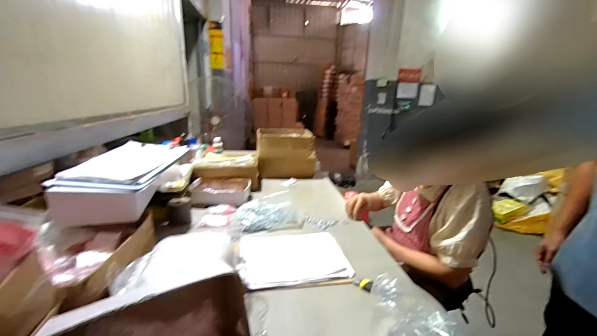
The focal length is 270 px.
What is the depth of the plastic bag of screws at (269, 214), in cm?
99.8
